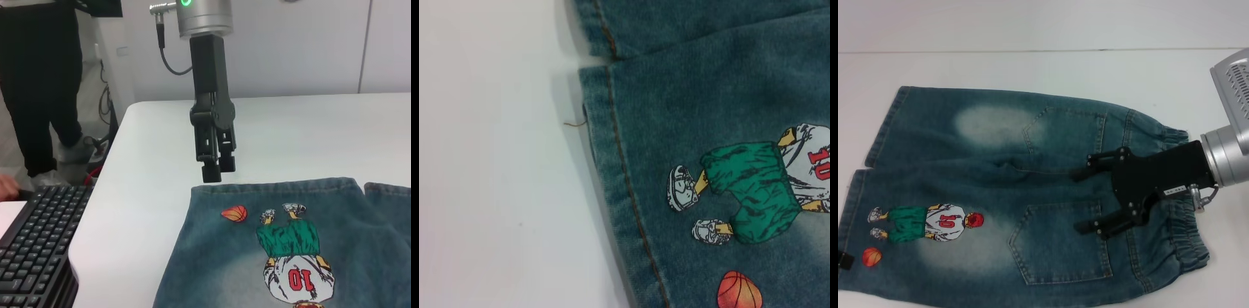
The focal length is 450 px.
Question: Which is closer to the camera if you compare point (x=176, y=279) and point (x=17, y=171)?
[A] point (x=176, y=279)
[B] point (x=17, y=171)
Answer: [A]

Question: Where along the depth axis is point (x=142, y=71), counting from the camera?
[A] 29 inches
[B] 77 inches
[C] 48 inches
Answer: [A]

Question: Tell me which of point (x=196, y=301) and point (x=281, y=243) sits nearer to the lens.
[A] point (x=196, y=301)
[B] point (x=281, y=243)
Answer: [A]

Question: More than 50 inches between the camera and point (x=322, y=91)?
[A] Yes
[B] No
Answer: [B]

